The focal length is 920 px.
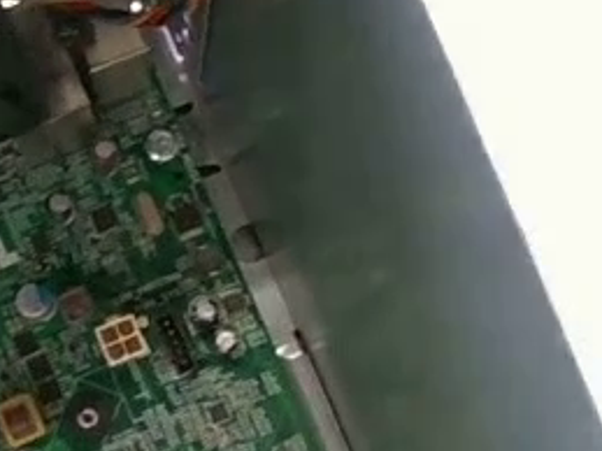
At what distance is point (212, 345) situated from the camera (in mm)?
229

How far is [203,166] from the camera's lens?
9.63 inches

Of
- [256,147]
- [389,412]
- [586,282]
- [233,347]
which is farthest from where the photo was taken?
[233,347]

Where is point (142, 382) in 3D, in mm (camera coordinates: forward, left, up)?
(226, 40, -39)

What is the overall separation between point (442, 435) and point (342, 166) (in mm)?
47

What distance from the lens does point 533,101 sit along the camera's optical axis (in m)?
0.099

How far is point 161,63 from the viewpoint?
24.8 centimetres

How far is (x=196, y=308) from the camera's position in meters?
0.220

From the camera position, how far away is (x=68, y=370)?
0.223m

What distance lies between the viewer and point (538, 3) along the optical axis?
3.95 inches

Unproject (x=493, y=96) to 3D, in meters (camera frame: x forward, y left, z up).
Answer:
(0.098, -0.019, 0.013)

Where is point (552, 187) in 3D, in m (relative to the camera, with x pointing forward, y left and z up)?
(0.098, -0.025, 0.004)

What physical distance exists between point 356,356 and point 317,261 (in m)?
0.021

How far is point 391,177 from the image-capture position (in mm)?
127

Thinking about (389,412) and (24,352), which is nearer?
(389,412)

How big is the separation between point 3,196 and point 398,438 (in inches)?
4.57

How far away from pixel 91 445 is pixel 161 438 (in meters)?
0.017

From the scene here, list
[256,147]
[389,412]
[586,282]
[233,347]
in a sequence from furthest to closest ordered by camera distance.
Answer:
[233,347]
[256,147]
[389,412]
[586,282]

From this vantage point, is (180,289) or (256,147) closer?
(256,147)

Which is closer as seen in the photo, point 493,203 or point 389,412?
point 493,203

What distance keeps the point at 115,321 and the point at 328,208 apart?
0.243 feet

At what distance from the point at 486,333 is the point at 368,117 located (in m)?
0.033

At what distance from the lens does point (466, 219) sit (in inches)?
4.30
